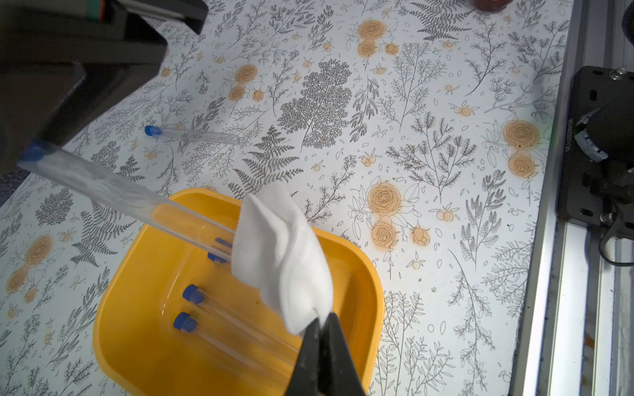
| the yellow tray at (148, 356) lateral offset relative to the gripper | 16 centimetres left |
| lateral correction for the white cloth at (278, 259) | Left |
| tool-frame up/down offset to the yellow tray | 13 centimetres down |
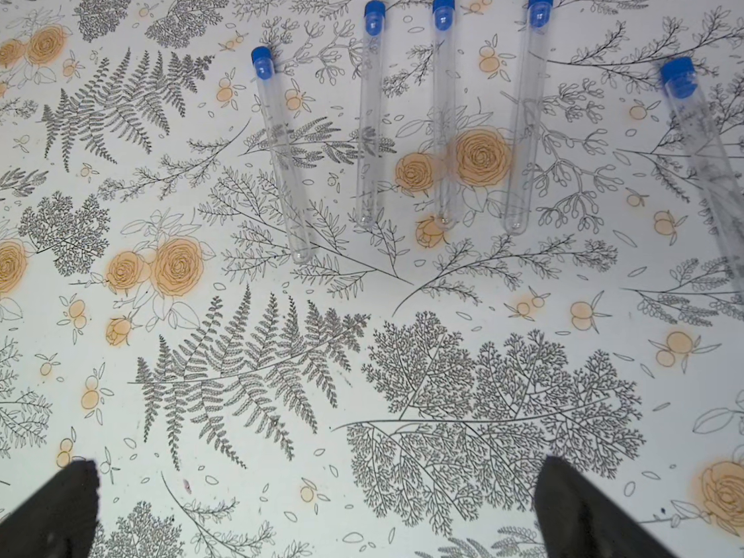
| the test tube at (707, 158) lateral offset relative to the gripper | 23 centimetres right |
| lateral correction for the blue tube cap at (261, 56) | Left |
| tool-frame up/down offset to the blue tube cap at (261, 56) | 5 centimetres up |
